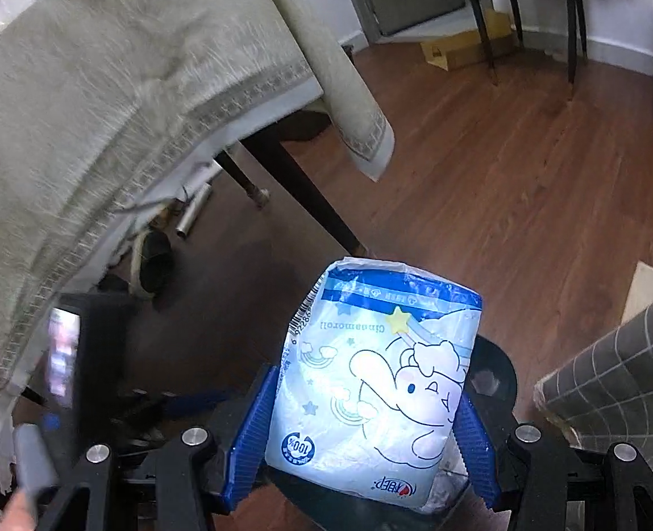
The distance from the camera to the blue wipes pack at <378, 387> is 9.8 cm.
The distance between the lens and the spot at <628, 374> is 17.5 cm.
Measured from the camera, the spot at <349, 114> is 41.0 cm away.
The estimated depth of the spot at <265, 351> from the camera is 74.6 cm.
